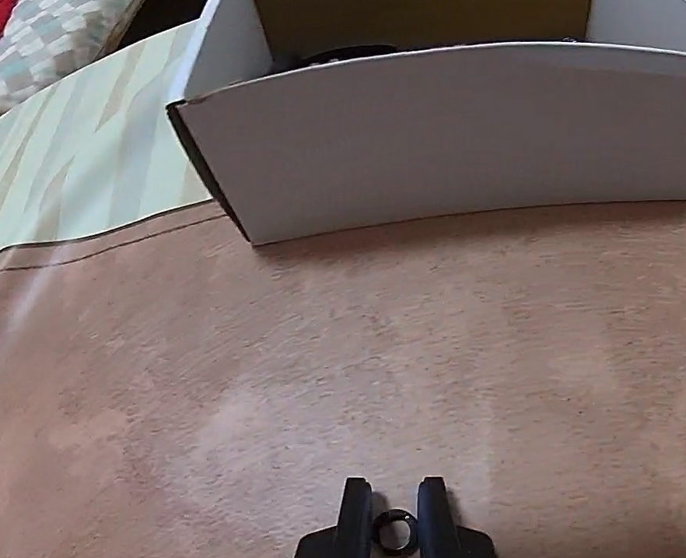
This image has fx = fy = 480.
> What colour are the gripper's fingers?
Black
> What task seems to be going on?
The gripper seems to be moving a small black ring, perhaps to or from the open box.
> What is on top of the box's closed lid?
The box is open, not closed.
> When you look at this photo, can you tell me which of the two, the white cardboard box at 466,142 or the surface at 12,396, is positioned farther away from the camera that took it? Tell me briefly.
The surface at 12,396.
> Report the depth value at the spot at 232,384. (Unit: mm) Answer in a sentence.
Its depth is about 152 millimeters.
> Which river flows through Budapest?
The Danube
